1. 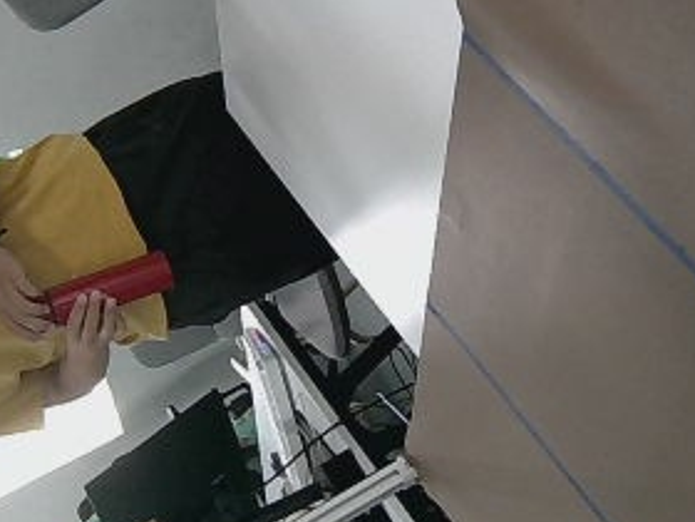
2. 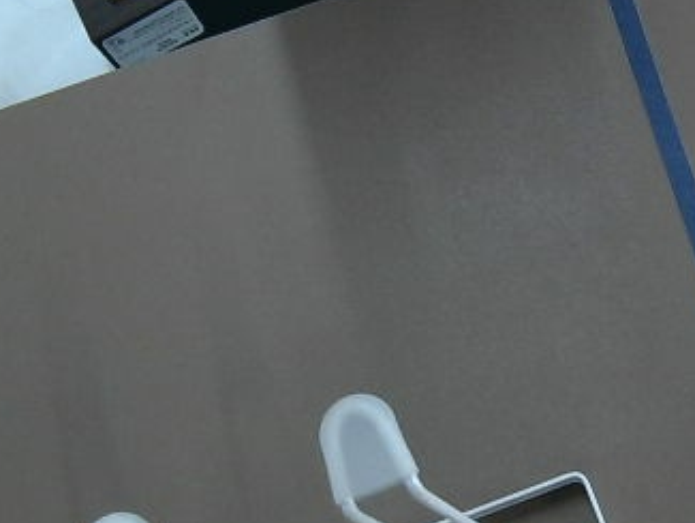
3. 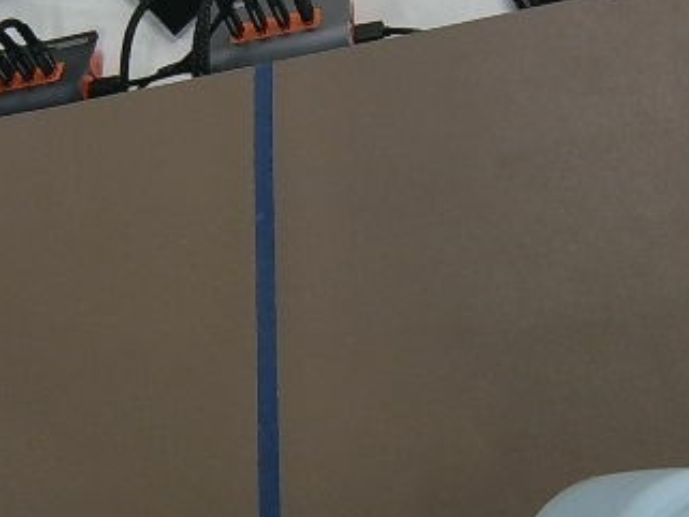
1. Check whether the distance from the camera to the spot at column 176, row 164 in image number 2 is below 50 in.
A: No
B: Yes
B
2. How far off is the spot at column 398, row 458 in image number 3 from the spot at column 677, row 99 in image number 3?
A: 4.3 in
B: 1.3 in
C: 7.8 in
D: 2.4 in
C
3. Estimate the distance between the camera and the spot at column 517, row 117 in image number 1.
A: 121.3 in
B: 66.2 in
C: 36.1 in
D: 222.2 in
C
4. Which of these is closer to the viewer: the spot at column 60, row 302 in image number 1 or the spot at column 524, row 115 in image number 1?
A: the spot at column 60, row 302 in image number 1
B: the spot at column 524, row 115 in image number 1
B
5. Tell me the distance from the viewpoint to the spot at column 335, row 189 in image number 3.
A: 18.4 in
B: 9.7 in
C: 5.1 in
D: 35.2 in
A
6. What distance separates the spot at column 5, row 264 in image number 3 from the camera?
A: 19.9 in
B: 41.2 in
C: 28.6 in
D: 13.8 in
A
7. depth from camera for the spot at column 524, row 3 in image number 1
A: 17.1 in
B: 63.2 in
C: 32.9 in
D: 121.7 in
C
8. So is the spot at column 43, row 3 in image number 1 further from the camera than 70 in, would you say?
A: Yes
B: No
A
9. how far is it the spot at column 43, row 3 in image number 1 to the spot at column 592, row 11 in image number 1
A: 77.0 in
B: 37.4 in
A
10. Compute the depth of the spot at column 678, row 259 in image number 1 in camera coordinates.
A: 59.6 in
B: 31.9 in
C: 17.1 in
B
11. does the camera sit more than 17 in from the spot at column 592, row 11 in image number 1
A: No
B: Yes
B
